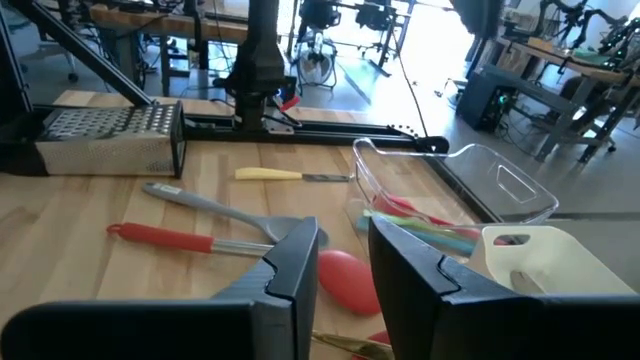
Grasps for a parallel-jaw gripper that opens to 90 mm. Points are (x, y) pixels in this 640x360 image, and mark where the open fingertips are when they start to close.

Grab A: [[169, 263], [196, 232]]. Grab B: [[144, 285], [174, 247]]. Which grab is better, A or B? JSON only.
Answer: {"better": "A", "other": "finger_hits_object"}

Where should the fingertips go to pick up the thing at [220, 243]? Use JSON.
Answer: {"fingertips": [[186, 272], [194, 228]]}

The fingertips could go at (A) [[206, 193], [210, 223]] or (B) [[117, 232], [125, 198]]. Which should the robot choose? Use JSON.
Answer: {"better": "A", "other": "misses"}

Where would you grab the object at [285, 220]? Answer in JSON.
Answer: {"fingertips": [[219, 228], [240, 204]]}

